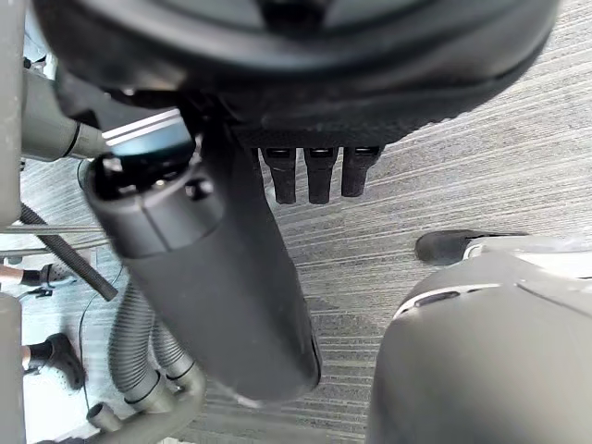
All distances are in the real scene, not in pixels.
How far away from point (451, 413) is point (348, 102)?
3.83 inches

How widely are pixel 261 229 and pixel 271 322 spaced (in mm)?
22

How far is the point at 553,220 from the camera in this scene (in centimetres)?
49.2

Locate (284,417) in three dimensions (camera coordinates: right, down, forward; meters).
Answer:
(-0.036, 0.474, 0.689)

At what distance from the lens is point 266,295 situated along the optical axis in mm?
61

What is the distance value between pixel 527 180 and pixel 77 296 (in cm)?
139.3

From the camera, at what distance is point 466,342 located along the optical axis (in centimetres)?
10.0

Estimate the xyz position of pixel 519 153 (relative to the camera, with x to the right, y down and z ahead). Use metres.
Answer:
(0.411, -0.135, 0.516)

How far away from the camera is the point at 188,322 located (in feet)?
0.187

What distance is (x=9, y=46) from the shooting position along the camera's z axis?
16.1 centimetres

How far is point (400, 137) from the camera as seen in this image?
0.086 metres

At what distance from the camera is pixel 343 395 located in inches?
24.95

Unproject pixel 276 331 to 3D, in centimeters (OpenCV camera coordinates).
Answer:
(-0.5, 2.5, 6.5)

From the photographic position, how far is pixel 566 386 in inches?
3.01

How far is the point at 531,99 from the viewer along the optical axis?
0.512 meters

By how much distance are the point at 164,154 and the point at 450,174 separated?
617mm

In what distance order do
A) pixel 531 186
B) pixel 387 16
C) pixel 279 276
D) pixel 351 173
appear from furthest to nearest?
1. pixel 531 186
2. pixel 351 173
3. pixel 279 276
4. pixel 387 16

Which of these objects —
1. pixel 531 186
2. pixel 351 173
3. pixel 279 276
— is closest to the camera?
pixel 279 276

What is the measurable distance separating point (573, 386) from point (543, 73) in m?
0.658

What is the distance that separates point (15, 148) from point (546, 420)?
274 millimetres

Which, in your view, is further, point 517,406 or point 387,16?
point 517,406

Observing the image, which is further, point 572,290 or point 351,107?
point 572,290

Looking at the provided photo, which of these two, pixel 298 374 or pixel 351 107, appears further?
pixel 298 374
